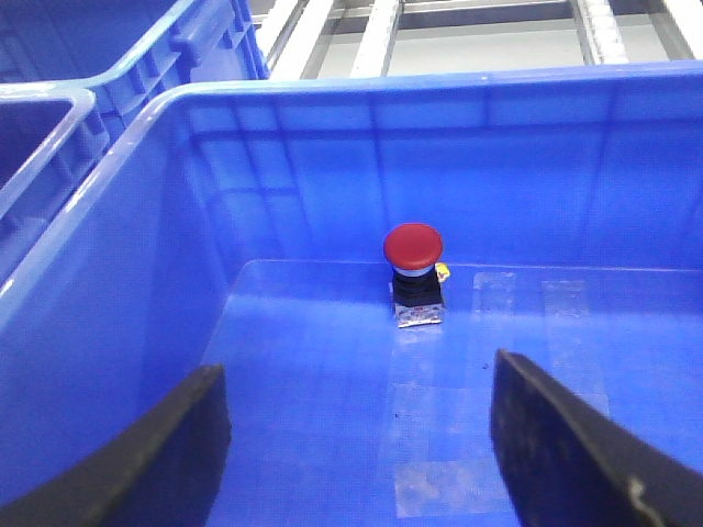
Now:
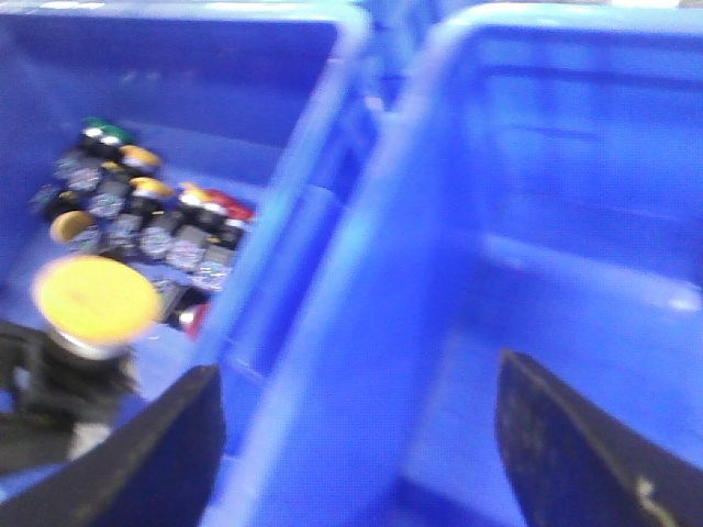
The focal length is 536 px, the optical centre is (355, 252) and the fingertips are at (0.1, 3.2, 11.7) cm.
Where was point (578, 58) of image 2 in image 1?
[264, 119]
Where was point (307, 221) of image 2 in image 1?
[17, 245]
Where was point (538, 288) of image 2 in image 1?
[266, 329]
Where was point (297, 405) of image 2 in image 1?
out of view
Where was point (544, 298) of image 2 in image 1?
[270, 335]
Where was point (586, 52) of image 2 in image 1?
[268, 113]
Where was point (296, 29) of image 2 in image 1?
[35, 106]
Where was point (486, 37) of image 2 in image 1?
[193, 105]
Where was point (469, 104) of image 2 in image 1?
[189, 166]
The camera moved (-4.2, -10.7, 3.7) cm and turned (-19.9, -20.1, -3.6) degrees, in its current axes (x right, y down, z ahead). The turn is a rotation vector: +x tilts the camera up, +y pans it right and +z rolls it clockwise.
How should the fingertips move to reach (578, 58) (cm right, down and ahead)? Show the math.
In image 1: (264, 119)
Lens distortion: small
With the camera's turn undone = (264, 119) rotated by (19.9, 20.1, 3.6) degrees = (474, -111)
Disparity in y = -111 - 58 = -169 px
Pixels from centre = -111 - 252 = -363 px
Depth = (focal length * move down - pixels from centre * move ahead) / disparity = (536 * (-10.7) - (-363) * 3.7) / (-169) = (-5735.2 - (-1343.1)) / (-169) = -4392.1 / (-169) = 26.0 cm
Right of the camera: about 10.7 cm
Down from the camera: about -9.3 cm
From the fingertips = (right, down, depth) - fingertips = (10.7, -9.3, 26.0) - (0.1, 3.2, 11.7) = (10.6, -12.5, 14.3) cm
Would the fingertips close on that exact spot? no
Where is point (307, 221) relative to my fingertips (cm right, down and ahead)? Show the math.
In image 1: (17, 245)
Lens distortion: small
With the camera's turn undone = (17, 245) rotated by (19.9, 20.1, 3.6) degrees = (234, 49)
Disparity in y = 49 - 221 = -172 px
Pixels from centre = 49 - 252 = -203 px
Depth = (focal length * move down - pixels from centre * move ahead) / disparity = (536 * (-10.7) - (-203) * 3.7) / (-172) = (-5735.2 - (-751.1)) / (-172) = -4984.1 / (-172) = 29.0 cm
Right of the camera = (x - centre x) * depth / focal length = (307 - 355) * 29.0 / 536 = -2.6 cm
Down from the camera = (y - centre y) * depth / focal length = (221 - 252) * 29.0 / 536 = -1.7 cm
From the fingertips = (right, down, depth) - fingertips = (-2.6, -1.7, 29.0) - (0.1, 3.2, 11.7) = (-2.7, -4.9, 17.3) cm
Would the fingertips close on that exact spot? no
